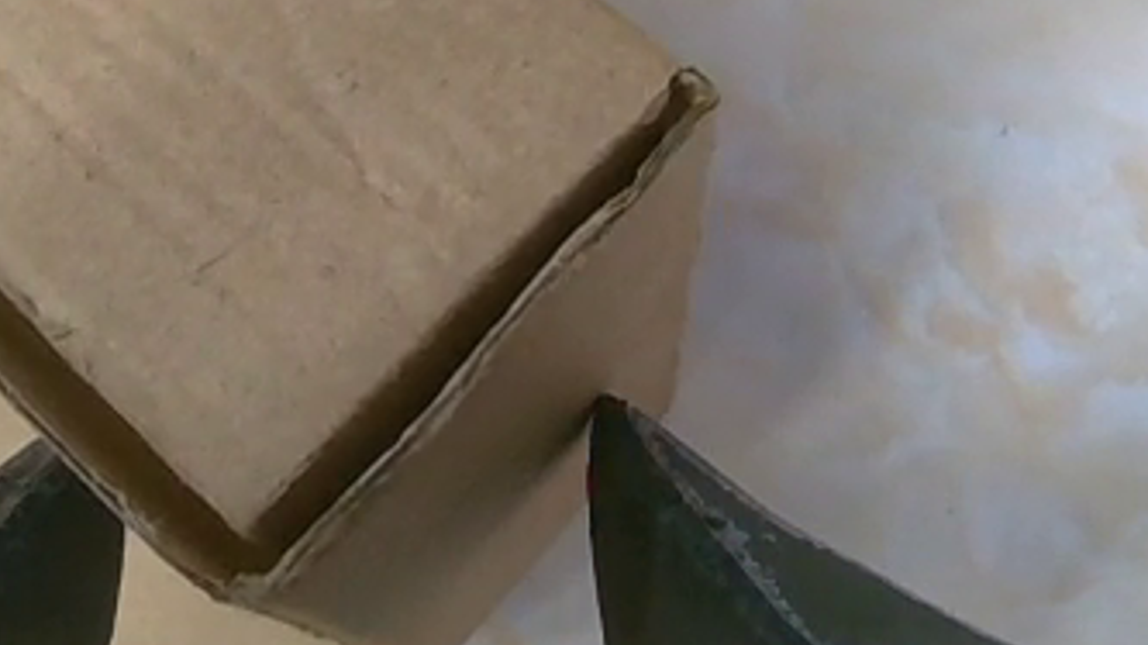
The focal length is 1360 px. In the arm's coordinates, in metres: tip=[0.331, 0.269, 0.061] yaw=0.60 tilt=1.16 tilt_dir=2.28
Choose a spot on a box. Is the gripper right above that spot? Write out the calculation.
Box: at (305, 198)
Where the gripper would land: (359, 442)
Gap right in the image ≈ 0.008 m (measured parallel to the ground, though from here the point appears left of the landing spot)
Gap up in the image ≈ 0.012 m
Image right, in the arm's axes = (cos(yaw), sin(yaw)) = (cos(0.60), sin(0.60)) = (0.825, 0.565)
Image up, in the arm's axes = (-sin(yaw), cos(yaw)) = (-0.565, 0.825)
Move = gap right × image right + gap up × image up = 0.008 × (0.825, 0.565) + 0.012 × (-0.565, 0.825) = (0.000, 0.014) m
Target = tip + move = (0.331, 0.269) + (0.000, 0.014) = (0.331, 0.283) m
Length of the move = √(0.000² + 0.014²) = 0.014 m
Lined up (within 0.02 m)? 0.014 < 0.02, so yes
